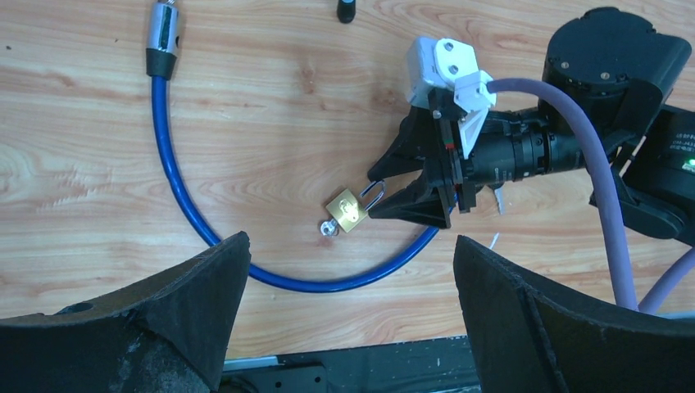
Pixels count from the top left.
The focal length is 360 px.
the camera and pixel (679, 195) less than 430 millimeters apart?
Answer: yes
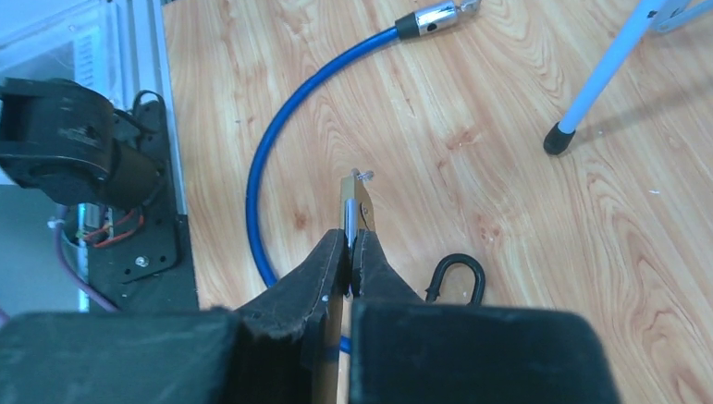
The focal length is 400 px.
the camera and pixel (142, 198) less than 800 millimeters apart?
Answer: yes
